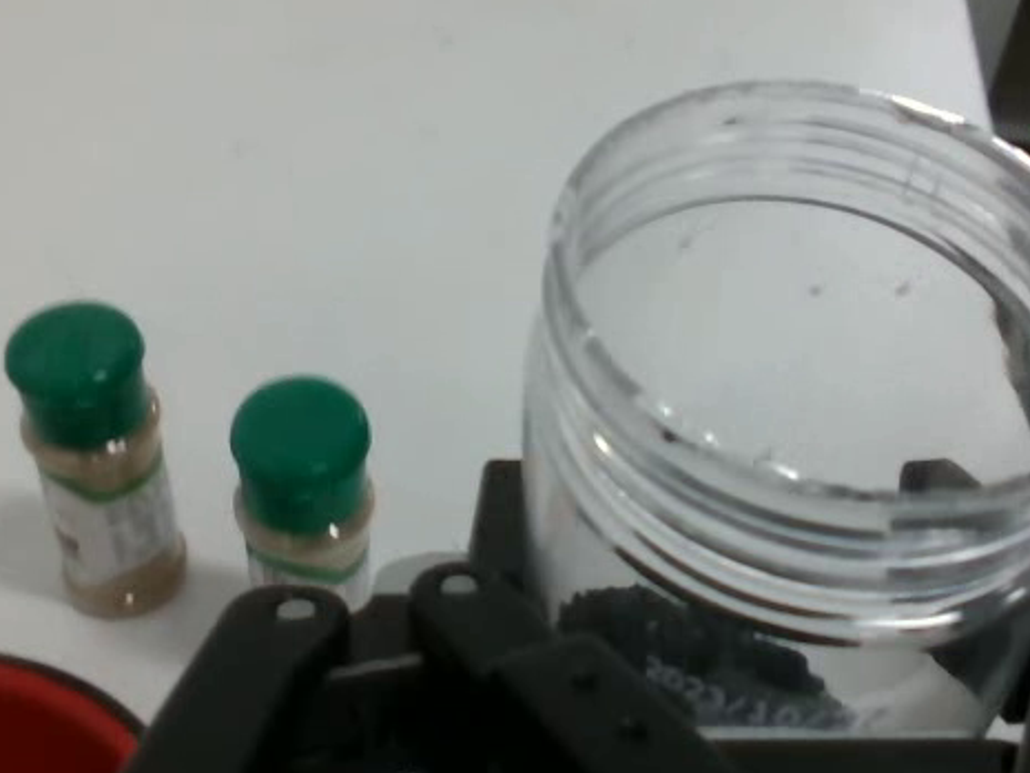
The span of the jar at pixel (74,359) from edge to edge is 3.4 cm.
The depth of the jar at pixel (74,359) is 36.3 cm.
